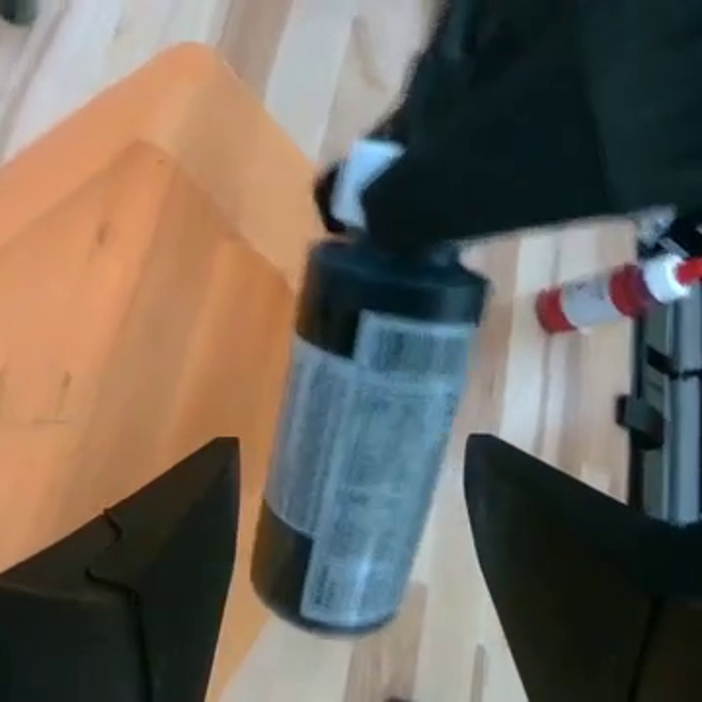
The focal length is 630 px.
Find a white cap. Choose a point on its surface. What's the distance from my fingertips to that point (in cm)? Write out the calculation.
Where the fingertips would meet: pixel (359, 467), depth: about 11.0 cm
White cap: pixel (371, 155), depth: about 10.4 cm
Ahead = object depth - fingertip depth = 10.4 - 11.0 = -0.6 cm
Right of the fingertips: about 0.1 cm
Down from the fingertips: about -5.2 cm
Total distance = sqrt(ahead^2 + right^2 + down^2) = sqrt((-0.6)^2 + 0.1^2 + (-5.2)^2) = 5.2 cm
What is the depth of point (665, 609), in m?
0.056
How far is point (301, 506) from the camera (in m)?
0.114
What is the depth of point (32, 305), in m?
0.283
